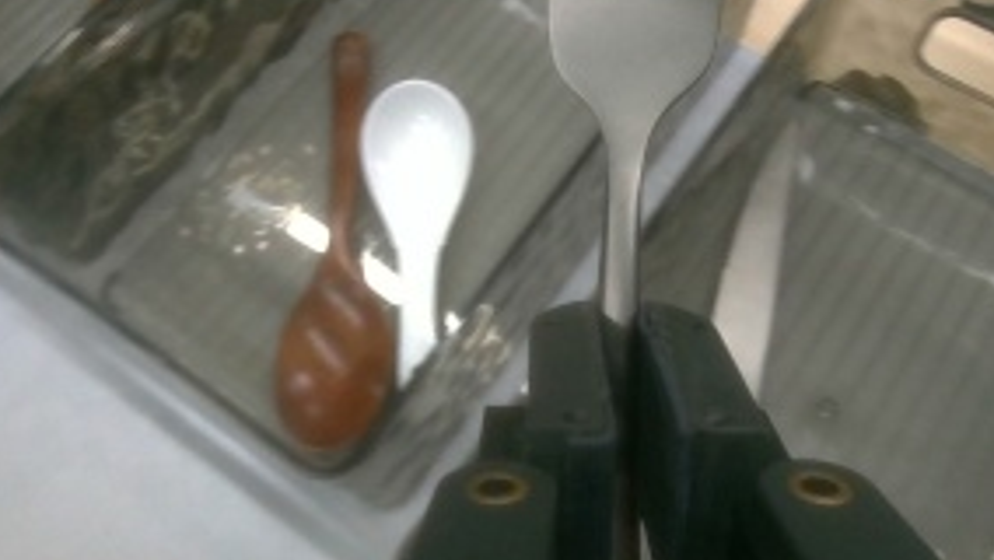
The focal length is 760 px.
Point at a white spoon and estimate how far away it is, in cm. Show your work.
Pixel: (418, 127)
Opposite edges: (416, 82), (416, 362)
Apparent size = 362 − 82 = 280 px
True size ≈ 11.0 cm
Distance = focal length × true size ÷ apparent size = 760 × 11.0 ÷ 280 = 29.9 cm
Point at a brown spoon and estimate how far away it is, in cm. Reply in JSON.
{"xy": [334, 355], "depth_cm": 26.1}
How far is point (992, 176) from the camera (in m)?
0.307
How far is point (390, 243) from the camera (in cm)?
29.1
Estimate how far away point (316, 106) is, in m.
0.324
